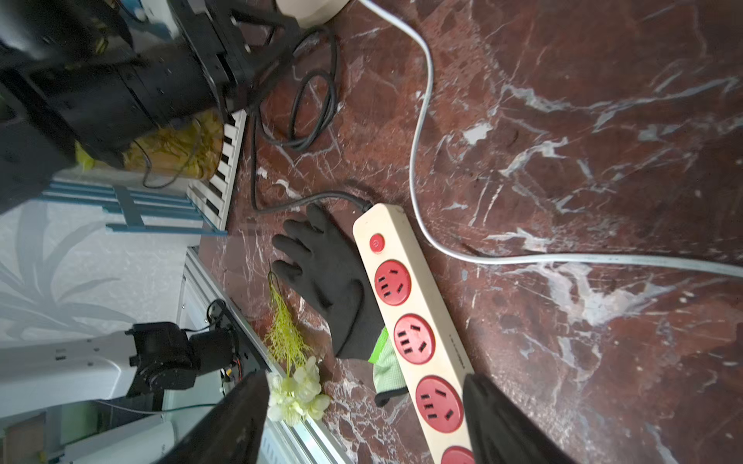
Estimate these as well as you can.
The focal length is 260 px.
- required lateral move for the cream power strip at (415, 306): Right.
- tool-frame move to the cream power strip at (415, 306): Right by 1.6 inches; down by 2.1 inches; forward by 4.0 inches.
